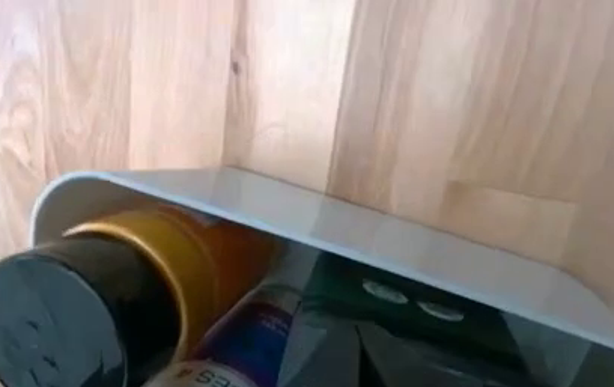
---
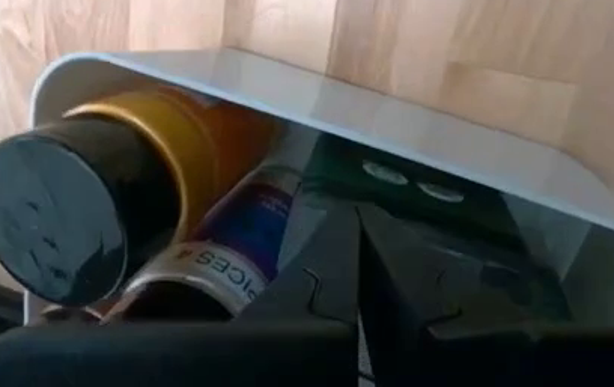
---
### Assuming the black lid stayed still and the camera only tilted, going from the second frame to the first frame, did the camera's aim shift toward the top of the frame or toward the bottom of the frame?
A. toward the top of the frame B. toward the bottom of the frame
A. toward the top of the frame

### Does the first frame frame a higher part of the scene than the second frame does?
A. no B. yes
B. yes

